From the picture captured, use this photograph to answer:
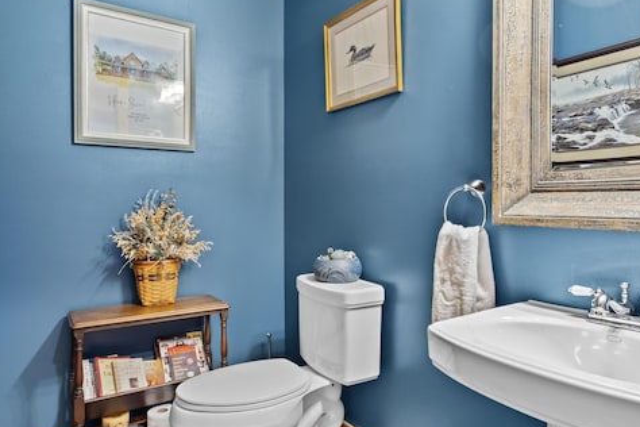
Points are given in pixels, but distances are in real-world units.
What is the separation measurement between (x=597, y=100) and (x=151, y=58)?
6.02 ft

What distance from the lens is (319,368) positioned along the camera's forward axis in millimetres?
1760

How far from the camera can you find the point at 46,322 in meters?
1.92

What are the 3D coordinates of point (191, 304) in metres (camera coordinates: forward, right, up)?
(2.03, -0.57, -0.40)

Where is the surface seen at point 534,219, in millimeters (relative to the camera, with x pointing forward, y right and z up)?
(1199, 576, -16)

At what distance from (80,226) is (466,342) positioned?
172 cm

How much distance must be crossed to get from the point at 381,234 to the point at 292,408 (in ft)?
2.36

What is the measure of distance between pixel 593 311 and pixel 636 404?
0.44 meters

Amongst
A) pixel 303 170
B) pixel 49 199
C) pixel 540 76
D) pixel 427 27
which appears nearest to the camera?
pixel 540 76

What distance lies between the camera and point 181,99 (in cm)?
218

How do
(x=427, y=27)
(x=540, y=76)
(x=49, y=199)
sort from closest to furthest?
(x=540, y=76) → (x=427, y=27) → (x=49, y=199)

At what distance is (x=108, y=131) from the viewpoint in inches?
79.6

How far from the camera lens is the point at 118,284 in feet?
6.72

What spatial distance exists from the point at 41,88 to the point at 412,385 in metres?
1.90

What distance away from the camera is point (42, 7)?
74.7 inches

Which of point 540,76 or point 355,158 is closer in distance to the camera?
point 540,76

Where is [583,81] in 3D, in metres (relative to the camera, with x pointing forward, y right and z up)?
(1.14, 0.68, 0.34)

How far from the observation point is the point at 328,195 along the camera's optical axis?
83.6 inches

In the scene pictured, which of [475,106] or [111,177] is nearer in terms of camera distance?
[475,106]

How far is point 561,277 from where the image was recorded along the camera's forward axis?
118 cm

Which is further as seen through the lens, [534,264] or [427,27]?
[427,27]

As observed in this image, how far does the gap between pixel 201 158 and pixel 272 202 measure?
44 cm

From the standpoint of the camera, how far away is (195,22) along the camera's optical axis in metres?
2.23
